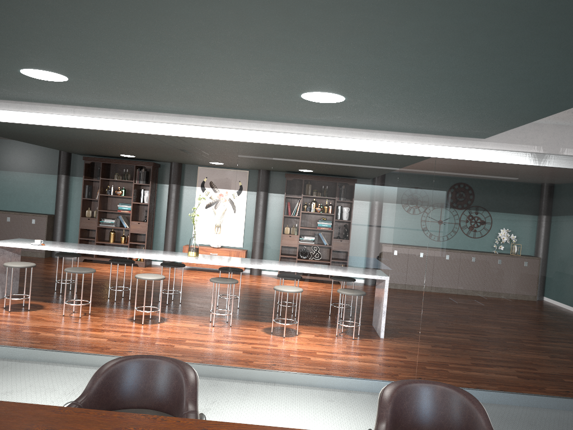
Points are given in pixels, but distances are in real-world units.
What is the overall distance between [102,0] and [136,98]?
1.73 m

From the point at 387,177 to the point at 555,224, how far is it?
1356 millimetres

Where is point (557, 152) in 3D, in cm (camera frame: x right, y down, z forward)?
(205, -47, 376)

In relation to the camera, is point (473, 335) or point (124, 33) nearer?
point (124, 33)

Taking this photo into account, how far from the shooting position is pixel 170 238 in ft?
31.4

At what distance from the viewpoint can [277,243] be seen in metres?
3.91

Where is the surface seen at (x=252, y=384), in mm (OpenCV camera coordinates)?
(-262, 1316, 3847)

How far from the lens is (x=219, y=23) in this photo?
1.75m

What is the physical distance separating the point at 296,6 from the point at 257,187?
2.43 meters

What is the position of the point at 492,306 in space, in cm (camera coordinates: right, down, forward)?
(161, 72, 388)

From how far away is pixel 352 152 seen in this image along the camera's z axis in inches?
153

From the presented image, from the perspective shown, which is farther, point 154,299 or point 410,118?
point 154,299

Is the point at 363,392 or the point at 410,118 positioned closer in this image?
the point at 410,118

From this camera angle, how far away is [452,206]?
3877mm

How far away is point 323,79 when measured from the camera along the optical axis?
2.40 meters

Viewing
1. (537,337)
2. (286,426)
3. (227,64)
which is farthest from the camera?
(537,337)

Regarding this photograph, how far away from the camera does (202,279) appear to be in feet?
28.0

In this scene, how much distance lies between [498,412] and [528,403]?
35 cm

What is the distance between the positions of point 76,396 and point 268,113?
2.33 m

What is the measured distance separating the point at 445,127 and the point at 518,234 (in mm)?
1144

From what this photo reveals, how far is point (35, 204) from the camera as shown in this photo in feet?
32.4

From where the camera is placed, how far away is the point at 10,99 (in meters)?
3.76

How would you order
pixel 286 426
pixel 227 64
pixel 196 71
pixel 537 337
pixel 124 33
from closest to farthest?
pixel 124 33
pixel 227 64
pixel 196 71
pixel 286 426
pixel 537 337
